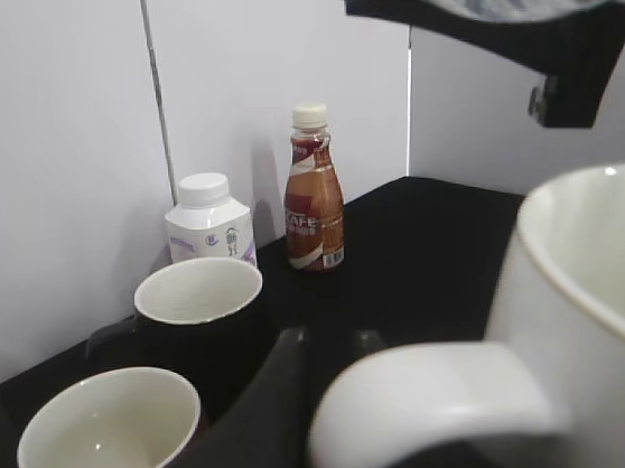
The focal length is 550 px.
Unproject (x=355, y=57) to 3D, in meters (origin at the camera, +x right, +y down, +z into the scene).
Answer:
(0.049, -0.200, 0.621)

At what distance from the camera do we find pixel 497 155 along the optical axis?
68.6cm

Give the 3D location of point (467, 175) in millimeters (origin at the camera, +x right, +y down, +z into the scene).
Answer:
(204, -77, 721)

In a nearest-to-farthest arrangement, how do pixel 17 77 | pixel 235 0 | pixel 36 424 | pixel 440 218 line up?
pixel 36 424 < pixel 17 77 < pixel 235 0 < pixel 440 218

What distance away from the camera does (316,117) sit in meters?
0.462

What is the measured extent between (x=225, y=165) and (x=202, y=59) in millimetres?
96

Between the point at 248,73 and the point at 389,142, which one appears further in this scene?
the point at 389,142

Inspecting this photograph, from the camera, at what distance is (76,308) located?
44.0cm

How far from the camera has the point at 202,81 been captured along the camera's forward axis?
1.547 ft

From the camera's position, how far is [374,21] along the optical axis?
63.2 cm

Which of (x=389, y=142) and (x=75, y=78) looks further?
(x=389, y=142)

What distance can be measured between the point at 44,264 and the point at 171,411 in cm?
20.1

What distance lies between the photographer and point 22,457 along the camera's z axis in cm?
22.8

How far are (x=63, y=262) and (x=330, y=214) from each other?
219 millimetres

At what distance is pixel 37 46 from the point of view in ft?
1.209

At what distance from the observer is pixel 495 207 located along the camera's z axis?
0.655 meters

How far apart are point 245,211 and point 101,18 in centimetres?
17.2

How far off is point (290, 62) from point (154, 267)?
9.42 inches

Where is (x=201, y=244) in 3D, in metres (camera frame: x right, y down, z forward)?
(-0.082, 0.008, 0.408)

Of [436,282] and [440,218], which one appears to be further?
[440,218]

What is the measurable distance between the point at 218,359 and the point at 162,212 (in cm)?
19.6

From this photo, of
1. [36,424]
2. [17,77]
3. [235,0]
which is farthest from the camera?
[235,0]

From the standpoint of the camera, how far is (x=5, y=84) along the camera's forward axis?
0.360 m
